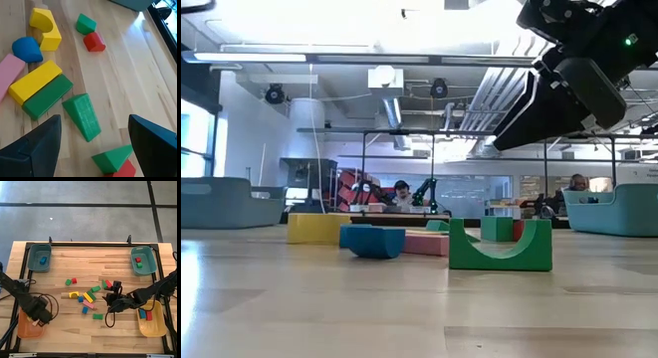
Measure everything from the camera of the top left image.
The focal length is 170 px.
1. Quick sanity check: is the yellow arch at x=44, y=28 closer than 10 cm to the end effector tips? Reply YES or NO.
NO
